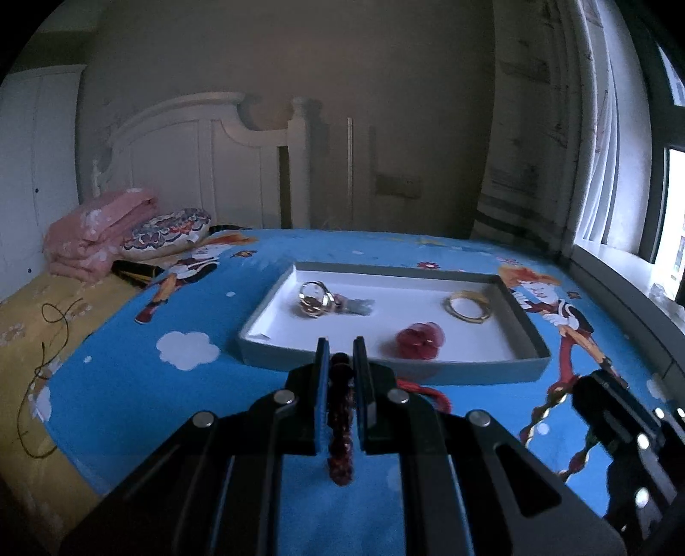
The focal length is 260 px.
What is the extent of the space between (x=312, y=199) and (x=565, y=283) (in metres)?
0.919

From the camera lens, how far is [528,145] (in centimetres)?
54.5

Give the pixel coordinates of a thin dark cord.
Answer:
[47,364]

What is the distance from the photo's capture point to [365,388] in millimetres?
85

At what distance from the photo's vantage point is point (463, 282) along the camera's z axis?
0.341 m

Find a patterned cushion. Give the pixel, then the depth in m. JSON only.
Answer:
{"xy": [171, 231], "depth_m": 0.721}

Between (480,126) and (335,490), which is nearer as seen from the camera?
(335,490)

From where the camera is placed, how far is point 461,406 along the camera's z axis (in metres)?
0.189

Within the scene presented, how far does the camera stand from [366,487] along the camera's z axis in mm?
134

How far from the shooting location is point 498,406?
182 mm

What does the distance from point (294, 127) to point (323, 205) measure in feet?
1.113

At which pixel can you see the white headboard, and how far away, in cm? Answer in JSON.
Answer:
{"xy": [206, 158], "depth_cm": 97.0}

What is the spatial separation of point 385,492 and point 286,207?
3.447 ft

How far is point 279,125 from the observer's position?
0.912m

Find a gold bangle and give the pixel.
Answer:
(468, 307)

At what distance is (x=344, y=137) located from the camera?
0.913m

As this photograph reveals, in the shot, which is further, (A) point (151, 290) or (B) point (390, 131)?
(B) point (390, 131)

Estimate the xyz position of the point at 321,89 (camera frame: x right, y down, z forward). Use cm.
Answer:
(-7.8, -75.4, 83.2)

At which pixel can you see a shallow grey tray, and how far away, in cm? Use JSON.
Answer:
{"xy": [274, 362], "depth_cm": 22.4}

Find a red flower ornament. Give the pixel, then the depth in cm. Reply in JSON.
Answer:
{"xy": [421, 340], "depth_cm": 23.2}

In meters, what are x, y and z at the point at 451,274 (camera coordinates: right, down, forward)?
(0.152, -0.009, 0.342)

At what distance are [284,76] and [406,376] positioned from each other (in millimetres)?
1133

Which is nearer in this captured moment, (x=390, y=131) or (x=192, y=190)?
(x=390, y=131)
